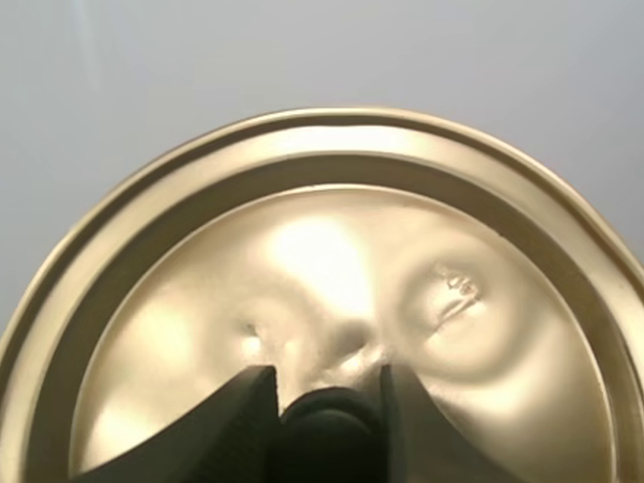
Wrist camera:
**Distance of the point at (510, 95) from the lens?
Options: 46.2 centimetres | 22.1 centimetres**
46.2 centimetres

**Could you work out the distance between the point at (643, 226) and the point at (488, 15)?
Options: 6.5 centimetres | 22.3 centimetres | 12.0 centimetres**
22.3 centimetres

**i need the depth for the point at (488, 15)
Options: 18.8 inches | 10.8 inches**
18.8 inches

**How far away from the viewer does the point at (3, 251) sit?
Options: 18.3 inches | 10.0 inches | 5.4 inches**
18.3 inches

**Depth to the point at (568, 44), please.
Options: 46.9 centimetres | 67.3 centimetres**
46.9 centimetres

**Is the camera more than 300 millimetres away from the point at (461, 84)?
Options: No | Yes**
Yes

